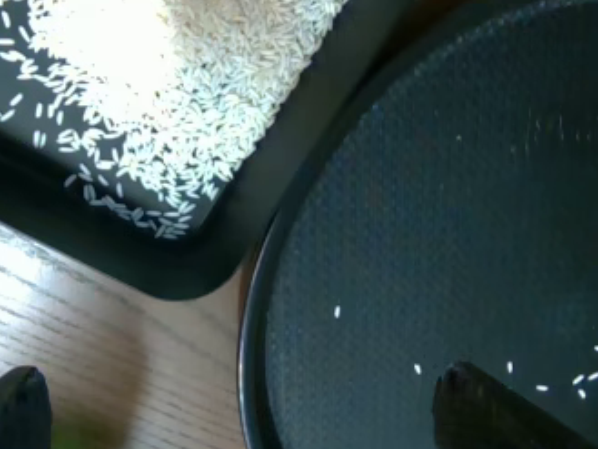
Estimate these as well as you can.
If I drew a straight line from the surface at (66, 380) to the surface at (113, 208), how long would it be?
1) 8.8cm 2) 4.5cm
1)
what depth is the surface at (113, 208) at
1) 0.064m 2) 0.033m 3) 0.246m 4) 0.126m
3)
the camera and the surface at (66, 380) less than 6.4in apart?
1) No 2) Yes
1)
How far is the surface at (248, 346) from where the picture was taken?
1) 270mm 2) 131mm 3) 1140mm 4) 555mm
1)
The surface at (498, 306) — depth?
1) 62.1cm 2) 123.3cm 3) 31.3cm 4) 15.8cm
3)
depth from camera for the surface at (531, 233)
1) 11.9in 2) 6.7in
1)
